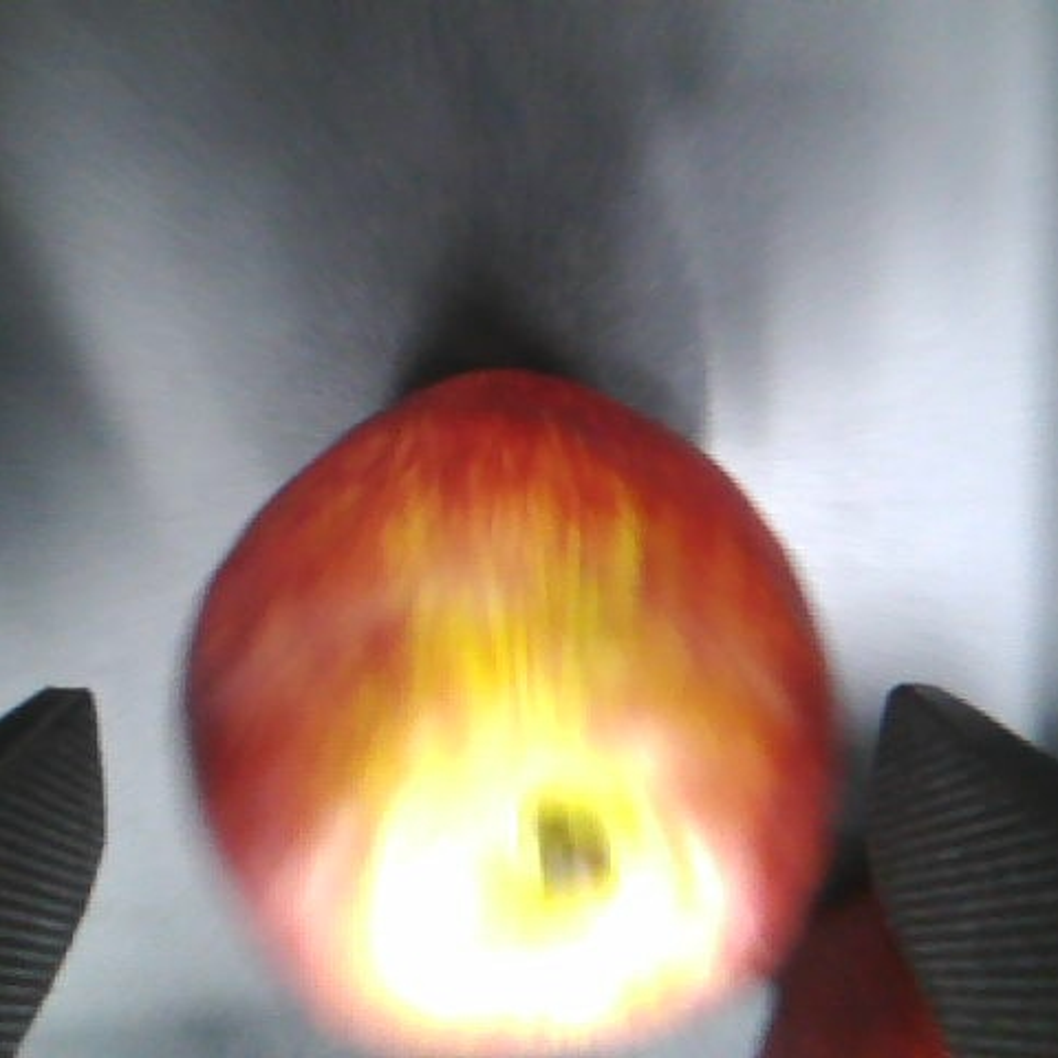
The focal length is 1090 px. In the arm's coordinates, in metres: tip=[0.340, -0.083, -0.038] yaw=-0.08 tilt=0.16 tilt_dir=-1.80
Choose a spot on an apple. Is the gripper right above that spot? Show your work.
Apple: at (516, 664)
Spot straight below the gripper: (491, 772)
Offset right in the picture ≈ 0.002 m
Offset up in the picture ≈ 0.026 m
Picture right, in the arm's axes = (cos(yaw), sin(yaw)) = (cos(-0.08), sin(-0.08)) = (0.997, -0.080)
Picture up, in the arm's axes = (-sin(yaw), cos(yaw)) = (0.080, 0.997)
Move = offset right × picture right + offset up × picture up = 0.002 × (0.997, -0.080) + 0.026 × (0.080, 0.997) = (0.004, 0.026) m
Target = tip + move = (0.340, -0.083) + (0.004, 0.026) = (0.344, -0.057) m
Distance to move = √(0.004² + 0.026²) = 0.026 m
Lined up (within 0.02 m)? 0.026 ≥ 0.02, so no
